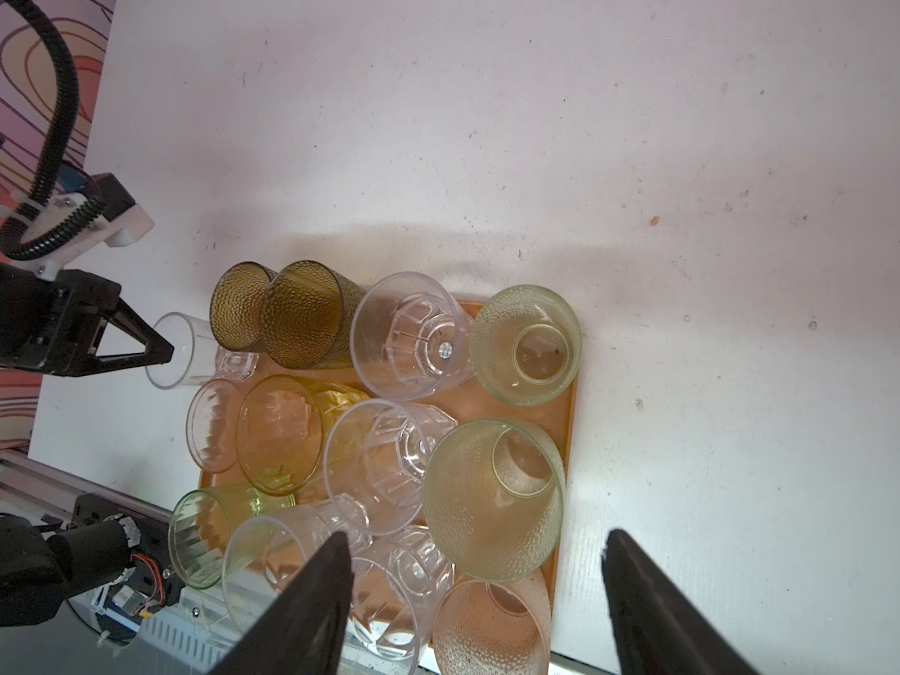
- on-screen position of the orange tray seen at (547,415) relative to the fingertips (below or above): above
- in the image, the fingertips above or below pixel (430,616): above
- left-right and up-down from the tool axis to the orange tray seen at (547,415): right: 6 cm, then down: 10 cm
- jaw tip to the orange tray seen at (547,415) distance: 22 cm
